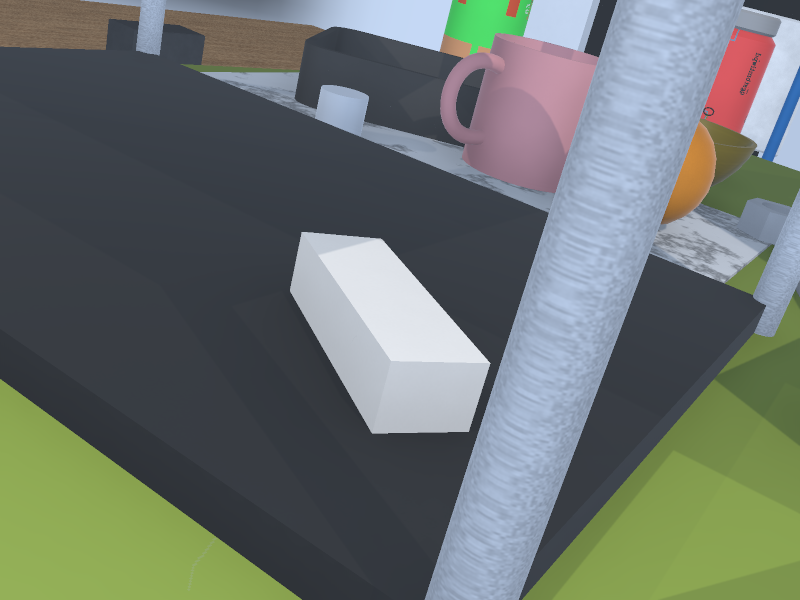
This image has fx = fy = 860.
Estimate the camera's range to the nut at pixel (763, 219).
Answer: I'd say 57.0 cm.
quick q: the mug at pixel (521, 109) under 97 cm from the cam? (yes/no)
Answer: yes
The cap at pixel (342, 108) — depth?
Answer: Looks like 55.1 cm.
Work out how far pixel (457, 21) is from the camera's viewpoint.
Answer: Roughly 82.7 cm.
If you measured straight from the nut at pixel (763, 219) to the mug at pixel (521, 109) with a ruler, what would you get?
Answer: Roughly 18.1 cm.
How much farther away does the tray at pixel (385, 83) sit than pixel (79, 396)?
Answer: My estimate is 39.5 cm.
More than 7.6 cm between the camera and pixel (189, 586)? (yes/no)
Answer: yes
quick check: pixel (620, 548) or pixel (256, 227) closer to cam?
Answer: Pretty sure it's pixel (620, 548).
